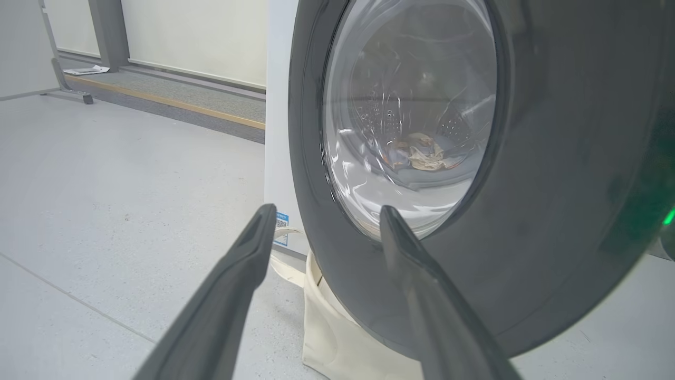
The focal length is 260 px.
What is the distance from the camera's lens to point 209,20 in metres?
1.476

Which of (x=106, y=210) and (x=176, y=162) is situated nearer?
(x=106, y=210)

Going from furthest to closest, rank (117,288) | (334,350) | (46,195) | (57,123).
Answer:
(57,123), (46,195), (117,288), (334,350)

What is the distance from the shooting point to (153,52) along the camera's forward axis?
1.685 meters

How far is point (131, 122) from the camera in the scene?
1.382 m

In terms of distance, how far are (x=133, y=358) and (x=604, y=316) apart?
3.838ft

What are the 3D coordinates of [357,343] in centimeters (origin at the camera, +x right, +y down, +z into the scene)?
(3.2, 23.4, 37.6)

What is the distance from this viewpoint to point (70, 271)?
23.68 inches

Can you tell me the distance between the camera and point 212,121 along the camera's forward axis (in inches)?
56.41

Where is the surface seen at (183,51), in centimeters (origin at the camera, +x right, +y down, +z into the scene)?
(-96.8, -83.9, 162.5)

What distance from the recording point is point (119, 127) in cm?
130.4

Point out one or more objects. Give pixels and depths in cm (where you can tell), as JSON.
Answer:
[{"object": "blue label sticker", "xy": [282, 227]}, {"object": "wall", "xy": [184, 47], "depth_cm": 160.7}]

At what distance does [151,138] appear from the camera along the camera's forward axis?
1.260 meters

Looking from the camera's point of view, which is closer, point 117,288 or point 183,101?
point 117,288

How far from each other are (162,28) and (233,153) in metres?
1.085

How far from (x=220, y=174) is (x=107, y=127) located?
0.766m

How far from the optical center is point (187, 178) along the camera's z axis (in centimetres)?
101.5

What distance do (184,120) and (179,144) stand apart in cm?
30.5
